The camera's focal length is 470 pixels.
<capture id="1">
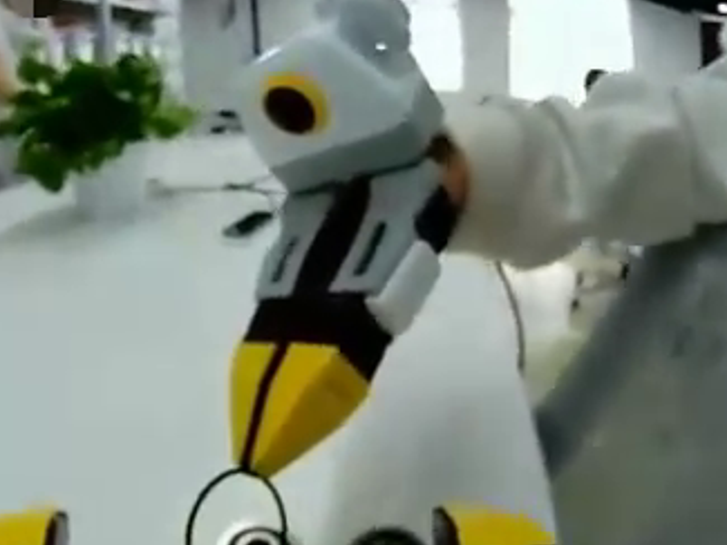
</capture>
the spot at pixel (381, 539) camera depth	20.3cm
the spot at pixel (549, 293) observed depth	234.5cm
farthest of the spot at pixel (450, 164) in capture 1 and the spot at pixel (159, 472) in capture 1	The spot at pixel (159, 472) in capture 1
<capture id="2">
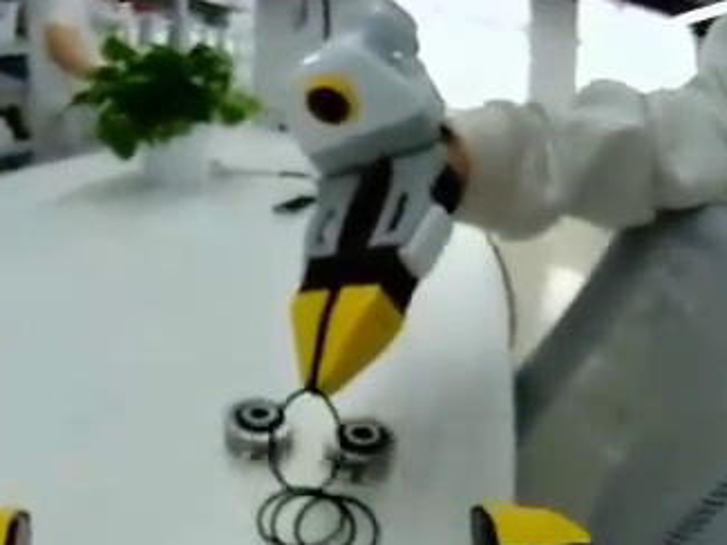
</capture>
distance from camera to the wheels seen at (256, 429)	25.5cm
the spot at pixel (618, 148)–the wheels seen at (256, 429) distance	29.5cm
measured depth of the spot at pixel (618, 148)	28.5cm
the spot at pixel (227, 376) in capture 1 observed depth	34.6cm
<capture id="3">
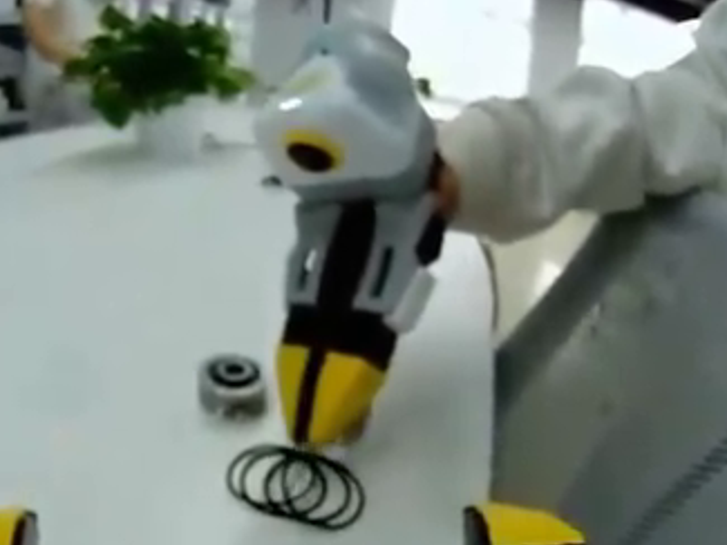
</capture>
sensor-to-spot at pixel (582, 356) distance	32.4cm
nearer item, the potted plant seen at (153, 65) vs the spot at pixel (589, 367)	The spot at pixel (589, 367)
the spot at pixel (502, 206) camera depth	28.4cm
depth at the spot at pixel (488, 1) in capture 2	459.7cm
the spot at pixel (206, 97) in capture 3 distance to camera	84.0cm
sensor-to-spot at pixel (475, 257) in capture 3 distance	57.2cm
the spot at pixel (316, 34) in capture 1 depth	16.8cm
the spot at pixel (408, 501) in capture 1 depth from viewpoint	24.8cm
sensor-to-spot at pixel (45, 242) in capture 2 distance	53.5cm
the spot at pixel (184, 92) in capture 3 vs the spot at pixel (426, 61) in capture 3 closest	The spot at pixel (184, 92) in capture 3
